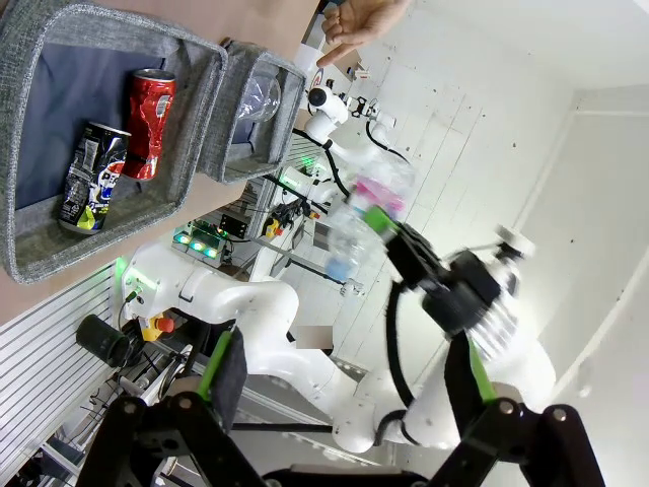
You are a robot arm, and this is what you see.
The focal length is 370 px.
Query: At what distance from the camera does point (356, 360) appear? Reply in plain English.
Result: Looks like 4.28 meters.
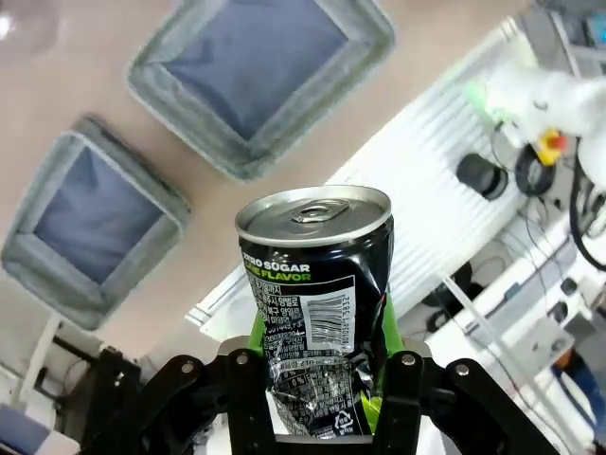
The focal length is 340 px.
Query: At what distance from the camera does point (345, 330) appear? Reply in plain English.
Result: Looks like 0.11 meters.
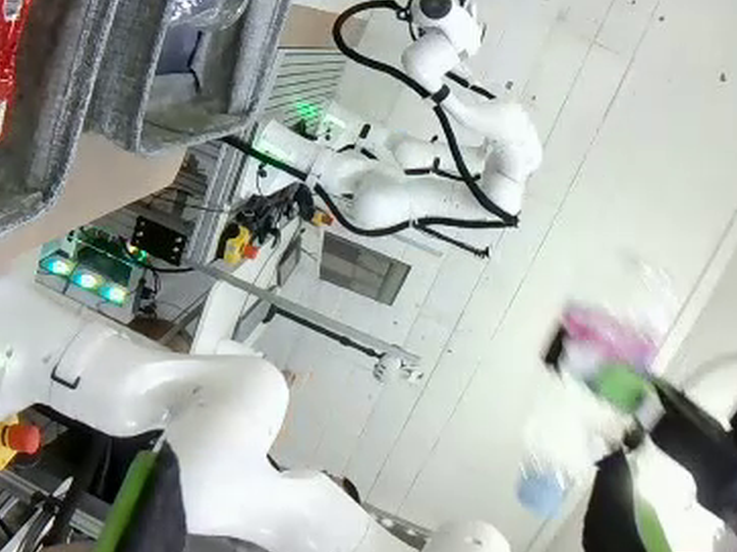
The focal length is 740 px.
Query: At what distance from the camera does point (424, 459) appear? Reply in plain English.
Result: Looks like 4.19 meters.
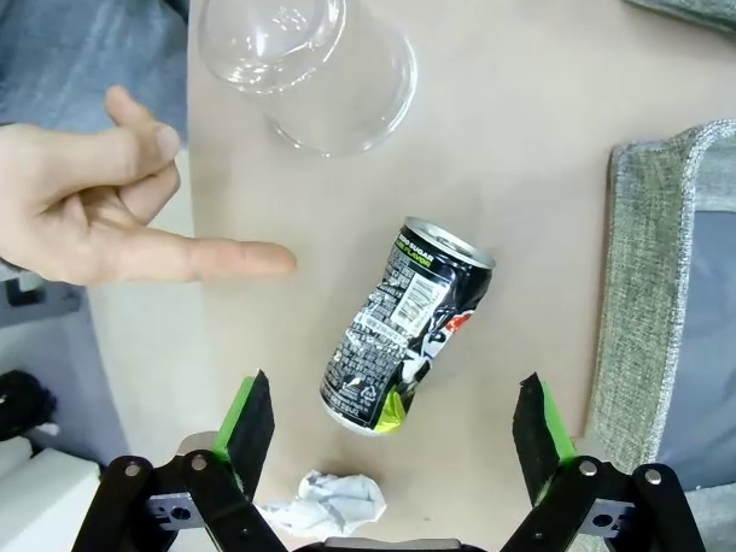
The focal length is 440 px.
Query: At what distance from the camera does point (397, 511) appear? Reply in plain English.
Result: Looks like 0.28 meters.
